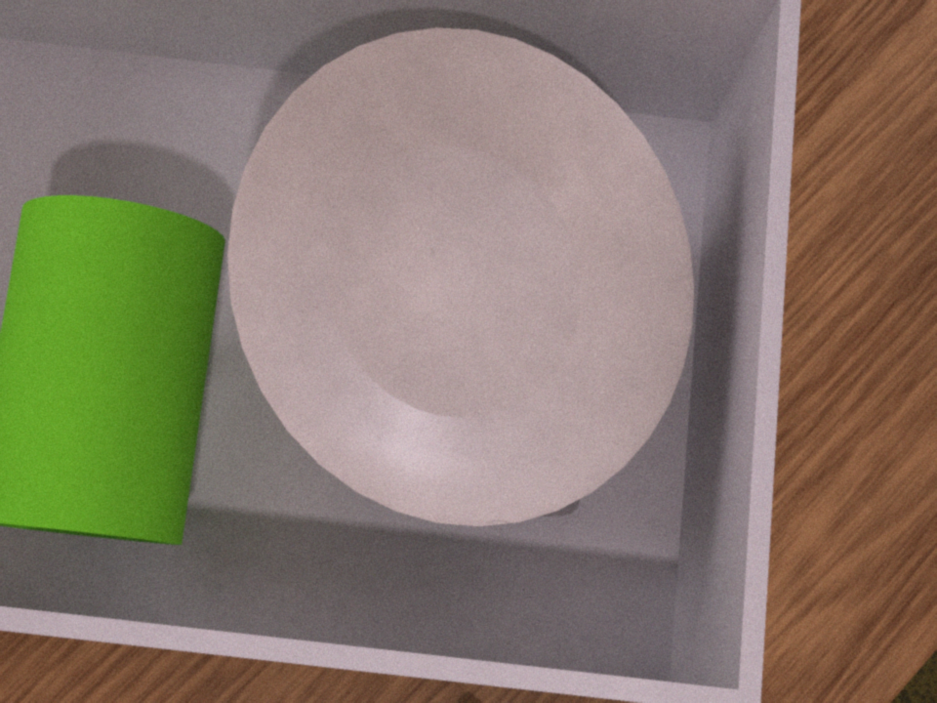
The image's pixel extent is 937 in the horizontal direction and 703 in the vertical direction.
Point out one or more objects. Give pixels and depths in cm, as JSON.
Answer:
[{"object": "plate", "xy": [461, 276], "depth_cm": 46.3}]

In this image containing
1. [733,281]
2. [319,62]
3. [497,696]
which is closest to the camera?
[733,281]

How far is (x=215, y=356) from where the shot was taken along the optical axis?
21.93 inches

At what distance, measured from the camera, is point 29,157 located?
574 millimetres

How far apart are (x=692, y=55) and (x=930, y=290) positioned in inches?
6.11

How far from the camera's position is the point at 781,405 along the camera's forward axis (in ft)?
1.855

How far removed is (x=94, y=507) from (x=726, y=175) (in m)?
0.281

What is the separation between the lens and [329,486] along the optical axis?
547 mm

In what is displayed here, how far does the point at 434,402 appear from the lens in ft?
1.488

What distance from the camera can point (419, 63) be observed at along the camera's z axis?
45.1cm

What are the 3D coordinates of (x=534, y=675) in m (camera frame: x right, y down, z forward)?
(0.021, 0.103, 0.419)

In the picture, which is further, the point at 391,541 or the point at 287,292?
the point at 391,541

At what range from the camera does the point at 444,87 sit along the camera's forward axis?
458 mm

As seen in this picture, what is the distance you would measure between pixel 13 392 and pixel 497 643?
0.216 m

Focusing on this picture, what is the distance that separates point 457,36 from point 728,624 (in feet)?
0.726

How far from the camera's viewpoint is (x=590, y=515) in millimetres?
549

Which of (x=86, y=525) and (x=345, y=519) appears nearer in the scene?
(x=86, y=525)

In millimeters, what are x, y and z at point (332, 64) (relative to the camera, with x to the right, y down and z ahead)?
(-45, -95, 435)
